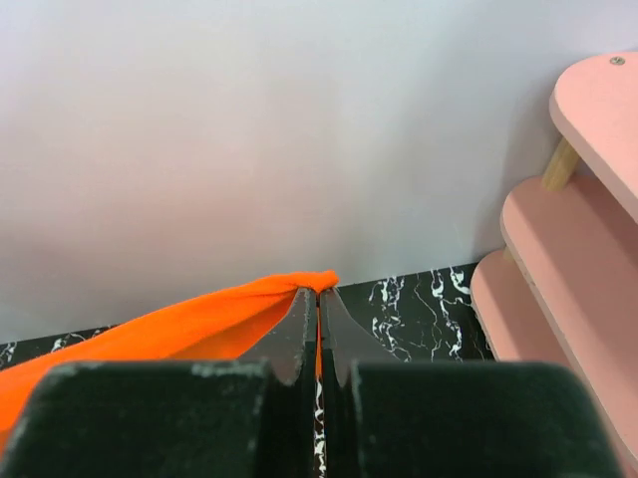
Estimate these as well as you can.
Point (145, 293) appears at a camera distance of 24.7 in.
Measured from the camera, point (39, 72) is 13.0 in away.
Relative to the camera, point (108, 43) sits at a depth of 12.5 in.
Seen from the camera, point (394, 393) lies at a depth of 1.3 in.
